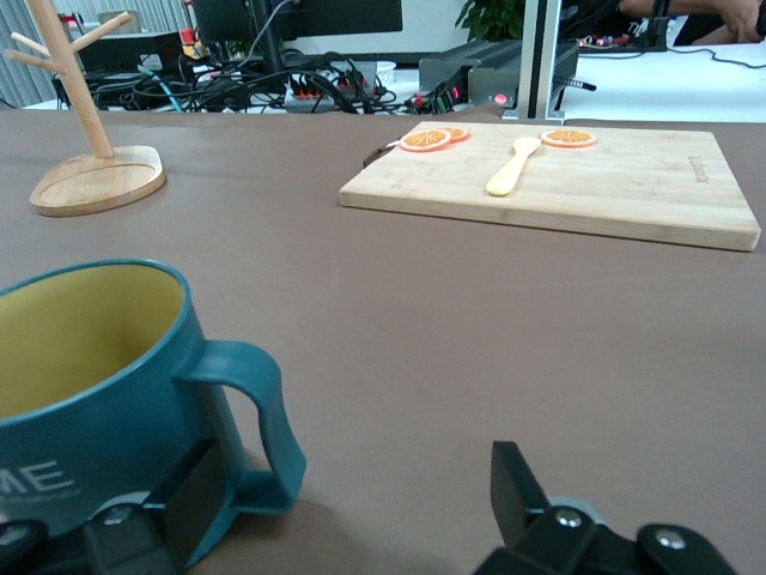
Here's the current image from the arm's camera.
Q1. need to line up on the teal cup, how much each way
Options: 11.5 cm right and 2.7 cm up | 11.5 cm right and 2.7 cm down | 11.5 cm left and 2.7 cm down | 11.5 cm left and 2.7 cm up
A1. 11.5 cm left and 2.7 cm up

Q2. Going 1.4 cm along the direction the fingers point: short of the teal cup still?
Options: Yes | No
A2. Yes

